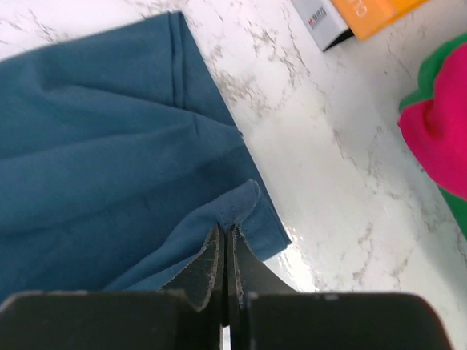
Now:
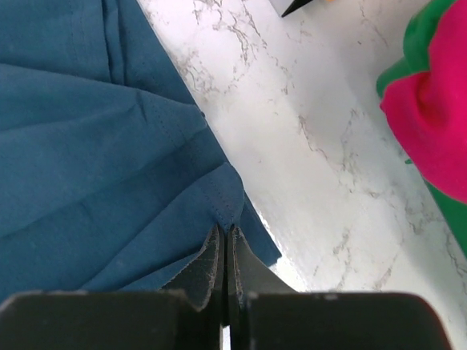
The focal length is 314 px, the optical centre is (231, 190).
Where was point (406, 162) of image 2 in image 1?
[421, 170]
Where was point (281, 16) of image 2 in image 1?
[322, 51]
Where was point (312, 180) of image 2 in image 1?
[343, 182]
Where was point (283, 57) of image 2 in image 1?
[323, 83]
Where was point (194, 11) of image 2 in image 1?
[253, 46]
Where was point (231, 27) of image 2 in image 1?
[282, 59]
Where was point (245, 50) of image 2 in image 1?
[292, 76]
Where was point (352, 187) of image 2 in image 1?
[375, 189]
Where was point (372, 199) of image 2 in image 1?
[392, 200]
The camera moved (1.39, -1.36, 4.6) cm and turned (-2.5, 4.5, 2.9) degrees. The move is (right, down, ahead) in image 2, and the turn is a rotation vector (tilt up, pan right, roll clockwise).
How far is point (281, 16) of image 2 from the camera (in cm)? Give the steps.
Match in image 1: (322, 51)
Lens distortion: small
Corrected for the turn = (322, 51) rotated by (2.5, -4.5, -2.9) degrees = (290, 33)
Disparity in y = 33 - 16 = 17 px
Pixels from centre = 33 - 190 = -157 px
Depth = (focal length × move down - pixels from centre × move ahead) / disparity = (314 × (-1.36) - (-157) × 4.6) / 17 = (-427.04 - (-722.2)) / 17 = 295.16 / 17 = 17.4 cm
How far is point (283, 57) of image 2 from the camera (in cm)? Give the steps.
Match in image 1: (323, 83)
Lens distortion: small
Corrected for the turn = (323, 83) rotated by (2.5, -4.5, -2.9) degrees = (292, 66)
Disparity in x = 292 - 283 = 9 px, too small to triangulate
Estimated depth ≈ 17.7 cm
